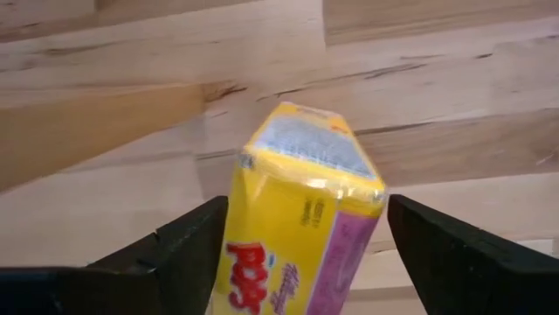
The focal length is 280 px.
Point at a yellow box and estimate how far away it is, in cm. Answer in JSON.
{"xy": [307, 199], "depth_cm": 7.3}
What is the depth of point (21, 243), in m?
0.238
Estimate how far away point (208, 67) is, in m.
0.186
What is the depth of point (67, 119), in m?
0.203
